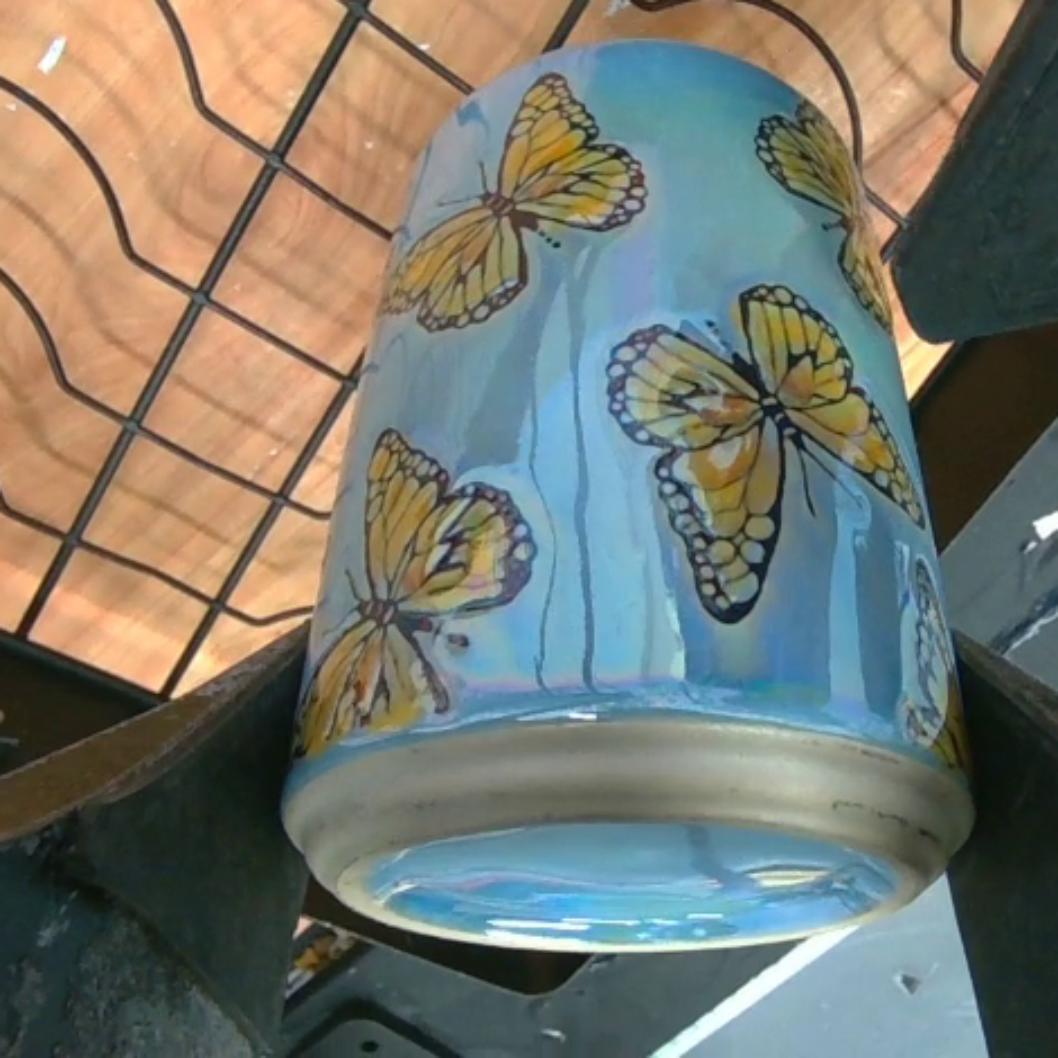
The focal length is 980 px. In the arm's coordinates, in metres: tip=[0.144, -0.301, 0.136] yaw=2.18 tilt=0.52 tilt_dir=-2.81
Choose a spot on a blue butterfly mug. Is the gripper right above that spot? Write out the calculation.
Blue butterfly mug: at (631, 737)
Going straight down, the gripper lands at: (636, 641)
Offset right in the picture ≈ -0.009 m
Offset up in the picture ≈ 0.023 m, ignoring height (the point only appears below the landing spot because of the viewpoint)
Picture right, in the arm's axes = (cos(yaw), sin(yaw)) = (cos(2.18), sin(2.18)) = (-0.572, 0.820)
Picture up, in the arm's axes = (-sin(yaw), cos(yaw)) = (-0.820, -0.572)
Move = offset right × picture right + offset up × picture up = -0.009 × (-0.572, 0.820) + 0.023 × (-0.820, -0.572) = (-0.014, -0.021) m
Target = tip + move = (0.144, -0.301) + (-0.014, -0.021) = (0.130, -0.322) m
Length of the move = √((-0.014)² + (-0.021)²) = 0.025 m
Lined up (within 0.02 m)? 0.025 ≥ 0.02, so no
